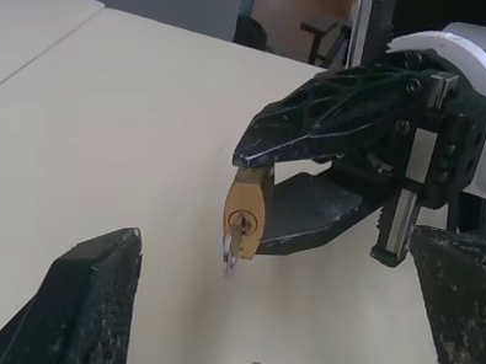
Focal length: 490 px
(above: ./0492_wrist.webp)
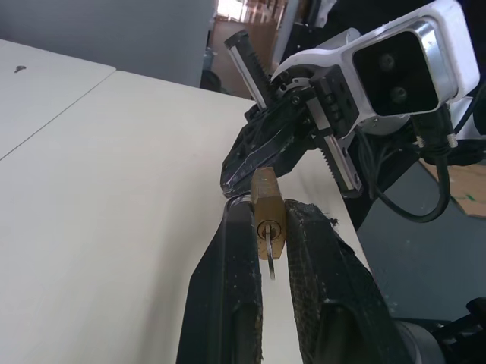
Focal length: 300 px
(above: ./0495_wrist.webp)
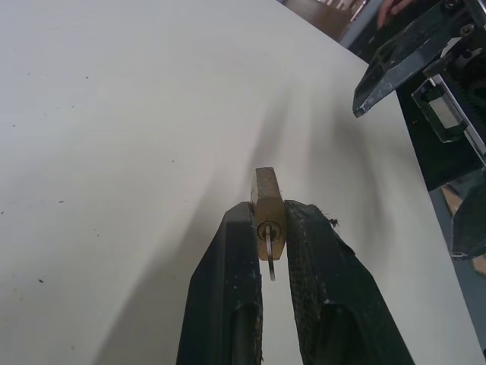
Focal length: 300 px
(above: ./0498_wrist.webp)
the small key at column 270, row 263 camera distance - 9.3 cm
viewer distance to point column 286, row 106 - 26.6 cm
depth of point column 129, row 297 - 10.5 cm
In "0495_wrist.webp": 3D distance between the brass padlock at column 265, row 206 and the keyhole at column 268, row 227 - 0.7 cm
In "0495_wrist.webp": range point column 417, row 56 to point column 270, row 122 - 7.1 cm
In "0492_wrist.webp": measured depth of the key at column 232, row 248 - 13.3 cm
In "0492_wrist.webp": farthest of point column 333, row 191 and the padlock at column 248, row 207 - point column 333, row 191
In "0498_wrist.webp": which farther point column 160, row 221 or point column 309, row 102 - point column 309, row 102
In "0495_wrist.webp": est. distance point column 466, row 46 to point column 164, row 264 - 23.5 cm
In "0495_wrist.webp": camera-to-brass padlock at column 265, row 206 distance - 9.5 cm
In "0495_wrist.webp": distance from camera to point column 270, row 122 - 15.3 cm
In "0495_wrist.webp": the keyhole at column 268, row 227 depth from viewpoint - 9.7 cm
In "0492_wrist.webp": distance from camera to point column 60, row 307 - 6.8 cm
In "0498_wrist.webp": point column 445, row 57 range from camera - 15.2 cm
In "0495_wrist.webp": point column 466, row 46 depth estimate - 12.8 cm
